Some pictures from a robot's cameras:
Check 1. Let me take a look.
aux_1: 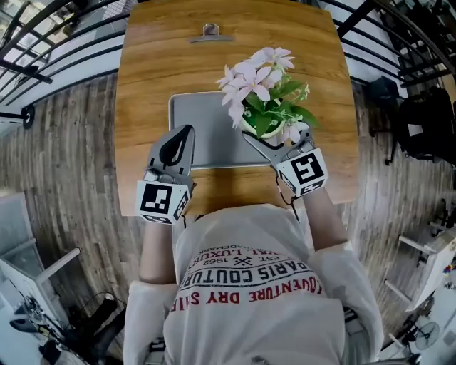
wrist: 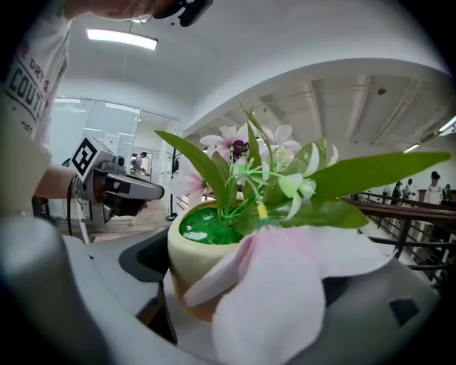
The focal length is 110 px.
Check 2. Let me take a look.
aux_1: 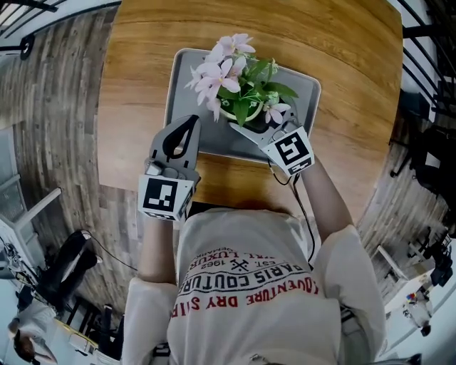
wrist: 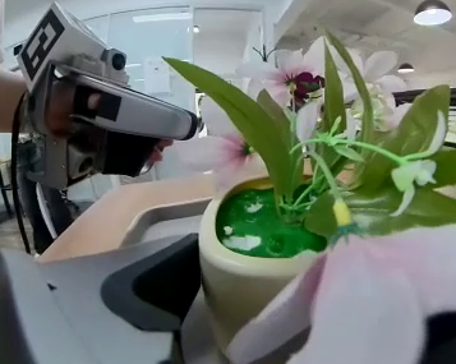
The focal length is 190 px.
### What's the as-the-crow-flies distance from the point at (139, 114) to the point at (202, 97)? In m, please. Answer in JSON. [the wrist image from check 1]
{"estimate_m": 1.48}

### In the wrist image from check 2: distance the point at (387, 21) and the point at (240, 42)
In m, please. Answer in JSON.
{"estimate_m": 4.68}

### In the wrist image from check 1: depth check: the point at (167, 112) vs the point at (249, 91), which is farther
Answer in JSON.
{"estimate": "point at (167, 112)"}

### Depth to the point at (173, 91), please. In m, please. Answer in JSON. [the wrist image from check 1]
{"estimate_m": 2.15}

